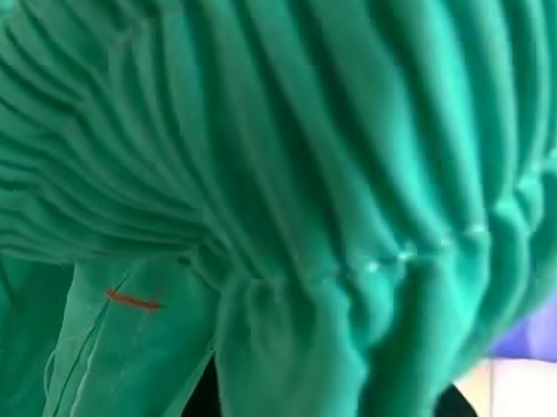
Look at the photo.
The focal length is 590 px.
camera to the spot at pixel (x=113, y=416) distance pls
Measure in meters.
0.104
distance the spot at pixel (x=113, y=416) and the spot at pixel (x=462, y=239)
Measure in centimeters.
7.3
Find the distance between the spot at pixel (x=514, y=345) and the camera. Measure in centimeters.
42.2
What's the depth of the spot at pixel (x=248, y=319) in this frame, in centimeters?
6.6
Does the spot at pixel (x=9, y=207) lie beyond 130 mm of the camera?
No
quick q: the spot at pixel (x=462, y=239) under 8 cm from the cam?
Yes
